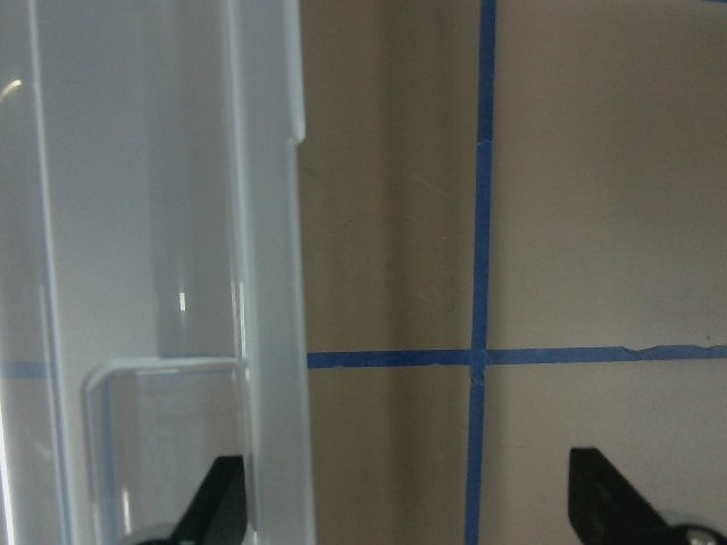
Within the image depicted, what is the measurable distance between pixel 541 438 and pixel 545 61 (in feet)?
0.798

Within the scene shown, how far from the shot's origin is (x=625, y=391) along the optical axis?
357 mm

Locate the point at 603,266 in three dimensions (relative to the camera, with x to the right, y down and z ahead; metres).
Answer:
(0.156, -0.004, 0.347)

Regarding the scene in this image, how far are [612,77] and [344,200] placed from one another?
190 mm

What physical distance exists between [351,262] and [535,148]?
0.450ft

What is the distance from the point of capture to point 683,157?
0.349m

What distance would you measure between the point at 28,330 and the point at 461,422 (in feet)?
0.867

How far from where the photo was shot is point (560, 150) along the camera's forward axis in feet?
1.103

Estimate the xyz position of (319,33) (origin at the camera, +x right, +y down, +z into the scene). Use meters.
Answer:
(-0.027, -0.140, 0.309)

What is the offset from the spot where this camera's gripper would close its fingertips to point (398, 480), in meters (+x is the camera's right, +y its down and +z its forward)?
(0.009, 0.076, 0.178)

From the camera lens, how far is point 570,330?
34.8 cm

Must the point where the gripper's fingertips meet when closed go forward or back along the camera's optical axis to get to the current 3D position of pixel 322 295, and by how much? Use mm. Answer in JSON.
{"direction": "forward", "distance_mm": 162}

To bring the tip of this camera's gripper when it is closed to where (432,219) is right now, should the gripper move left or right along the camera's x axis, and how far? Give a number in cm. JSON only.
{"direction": "right", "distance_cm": 2.9}

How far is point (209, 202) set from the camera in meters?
0.308

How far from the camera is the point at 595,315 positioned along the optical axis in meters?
0.349

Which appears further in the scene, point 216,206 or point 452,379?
point 452,379

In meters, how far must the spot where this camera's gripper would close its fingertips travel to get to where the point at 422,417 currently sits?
0.182

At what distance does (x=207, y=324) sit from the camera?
313 millimetres

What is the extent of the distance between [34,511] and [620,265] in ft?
1.286

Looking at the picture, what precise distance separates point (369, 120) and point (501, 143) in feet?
0.276

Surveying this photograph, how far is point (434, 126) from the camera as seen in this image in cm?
32.3

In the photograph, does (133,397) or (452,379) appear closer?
(133,397)

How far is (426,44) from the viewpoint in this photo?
0.319 m

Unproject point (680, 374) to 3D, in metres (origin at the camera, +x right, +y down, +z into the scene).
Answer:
(0.217, 0.070, 0.362)
